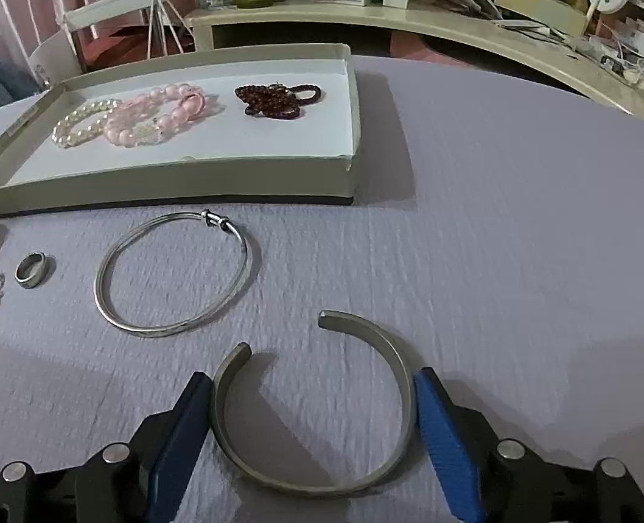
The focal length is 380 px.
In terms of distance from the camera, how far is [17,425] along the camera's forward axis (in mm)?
106

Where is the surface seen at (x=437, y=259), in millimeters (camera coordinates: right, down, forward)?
(52, -1, 164)

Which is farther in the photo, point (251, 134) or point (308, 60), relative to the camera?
point (308, 60)

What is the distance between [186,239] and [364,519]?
14.1cm

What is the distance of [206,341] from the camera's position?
13.6 centimetres

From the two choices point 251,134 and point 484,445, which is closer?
point 484,445

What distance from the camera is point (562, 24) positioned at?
0.592 m

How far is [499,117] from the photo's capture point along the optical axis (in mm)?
264

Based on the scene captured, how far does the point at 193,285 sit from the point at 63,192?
11.0 cm

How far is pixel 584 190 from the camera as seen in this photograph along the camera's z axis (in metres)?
0.206

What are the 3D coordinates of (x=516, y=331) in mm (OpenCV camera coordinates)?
(80, 28, 138)

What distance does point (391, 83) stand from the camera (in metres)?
0.296

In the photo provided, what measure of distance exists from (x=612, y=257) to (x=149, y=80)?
395mm

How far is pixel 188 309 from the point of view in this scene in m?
0.146

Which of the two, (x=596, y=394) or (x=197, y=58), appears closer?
(x=596, y=394)

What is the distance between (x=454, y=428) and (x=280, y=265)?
10.4 cm

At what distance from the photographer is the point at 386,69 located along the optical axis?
320 millimetres

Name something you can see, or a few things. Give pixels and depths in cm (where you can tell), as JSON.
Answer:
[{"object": "ring", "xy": [32, 270]}, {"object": "grey tray", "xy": [193, 185], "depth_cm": 17.7}, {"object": "curved desk", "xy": [437, 17], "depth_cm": 58.7}, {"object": "silver cuff bracelet", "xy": [315, 486]}, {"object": "thin silver bangle", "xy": [169, 326]}]
